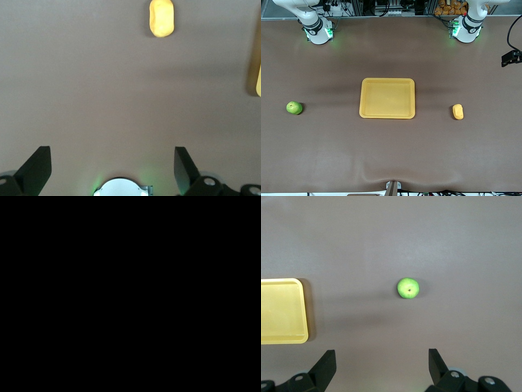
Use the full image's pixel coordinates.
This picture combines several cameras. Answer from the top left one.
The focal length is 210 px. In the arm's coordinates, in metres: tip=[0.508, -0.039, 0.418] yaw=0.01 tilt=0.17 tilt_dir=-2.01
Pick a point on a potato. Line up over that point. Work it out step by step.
Potato: at (161, 17)
Going straight down, the gripper lands at: (133, 67)
Gap right in the image ~ 0.066 m
Gap up in the image ~ 0.121 m
Image right, in the arm's axes = (cos(yaw), sin(yaw)) = (cos(0.01), sin(0.01)) = (1.000, 0.010)
Image up, in the arm's axes = (-sin(yaw), cos(yaw)) = (-0.010, 1.000)
Move = gap right * image right + gap up * image up = 0.066 * (1.000, 0.010) + 0.121 * (-0.010, 1.000) = (0.065, 0.122) m
Goal = tip + move = (0.508, -0.039) + (0.065, 0.122) = (0.573, 0.083) m
Length of the move = sqrt(0.065**2 + 0.122**2) = 0.138 m
Already lined up (within 0.02 m)? 0.138 >= 0.02, so no
